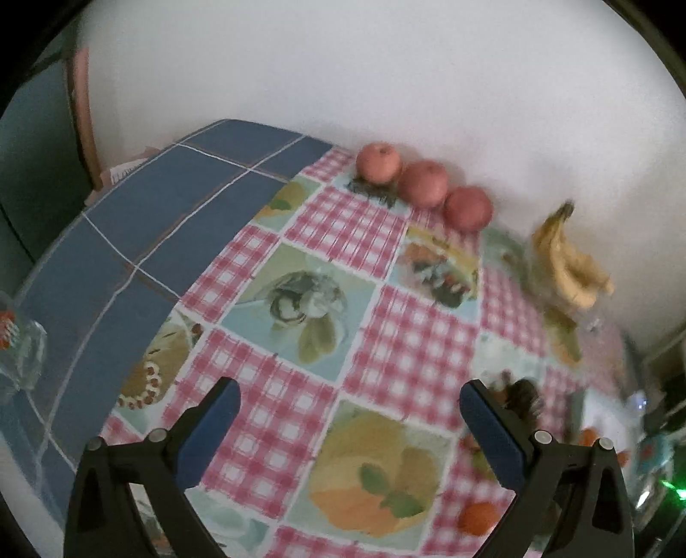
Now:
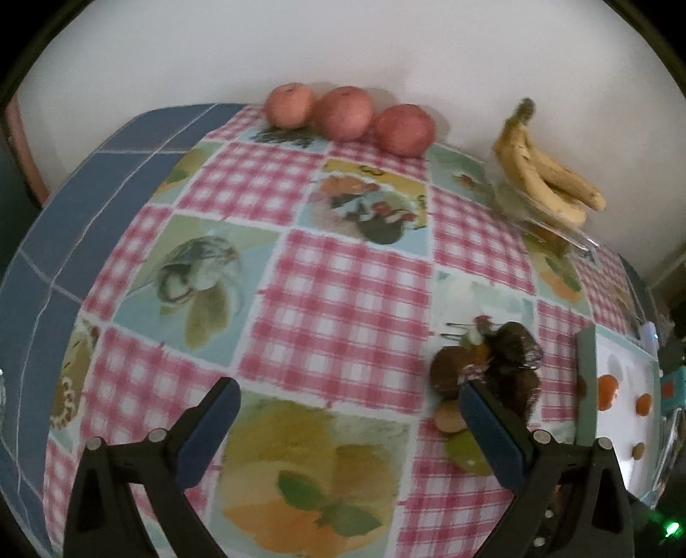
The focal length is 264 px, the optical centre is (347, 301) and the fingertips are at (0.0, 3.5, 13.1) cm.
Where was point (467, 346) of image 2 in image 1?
[493, 390]
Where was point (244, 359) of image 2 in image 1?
[347, 377]
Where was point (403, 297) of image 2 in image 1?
[457, 349]
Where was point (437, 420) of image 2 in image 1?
[468, 439]
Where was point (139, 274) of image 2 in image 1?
[249, 289]
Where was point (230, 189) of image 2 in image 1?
[333, 234]
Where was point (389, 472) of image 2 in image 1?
[434, 471]
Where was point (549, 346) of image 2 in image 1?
[549, 399]
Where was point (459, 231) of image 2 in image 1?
[498, 304]
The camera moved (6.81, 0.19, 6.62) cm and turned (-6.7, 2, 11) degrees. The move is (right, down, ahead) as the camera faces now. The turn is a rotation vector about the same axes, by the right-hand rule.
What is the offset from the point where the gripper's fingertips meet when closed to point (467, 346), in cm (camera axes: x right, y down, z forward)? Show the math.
Match in image 1: (493, 390)
Lens distortion: too large to triangulate
Estimated depth ≈ 18.9 cm
Right of the camera ≈ 9.4 cm
Down from the camera ≈ 3.5 cm
Offset = (right, down, depth) - fingertips = (9.4, 3.5, 18.9) - (0.0, 3.5, 13.1) = (9.4, 0.0, 5.8) cm
Is that point where the fingertips would close? no
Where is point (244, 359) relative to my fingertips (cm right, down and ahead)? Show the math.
Match in image 1: (347, 377)
Lens distortion: too large to triangulate
Estimated depth ≈ 15.8 cm
Right of the camera ≈ -6.7 cm
Down from the camera ≈ 3.7 cm
Offset = (right, down, depth) - fingertips = (-6.7, 3.7, 15.8) - (0.0, 3.5, 13.1) = (-6.7, 0.2, 2.7) cm
Is that point where the fingertips would close? no
